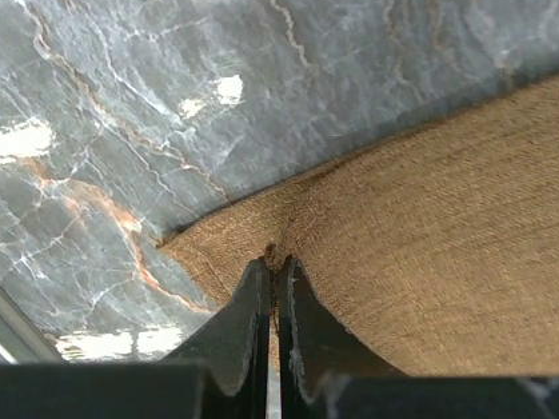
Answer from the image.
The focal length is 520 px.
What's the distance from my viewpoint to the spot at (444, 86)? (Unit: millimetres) I'd estimate 132 mm.
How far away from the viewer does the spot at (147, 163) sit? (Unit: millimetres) The depth is 154 mm.
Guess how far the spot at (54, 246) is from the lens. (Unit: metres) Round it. Somewhere near 0.18 m.
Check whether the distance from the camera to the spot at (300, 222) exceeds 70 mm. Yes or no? Yes.
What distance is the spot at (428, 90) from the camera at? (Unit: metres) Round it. Maybe 0.13 m.
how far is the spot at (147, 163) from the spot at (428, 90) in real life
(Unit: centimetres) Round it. Around 8 cm, point to point.
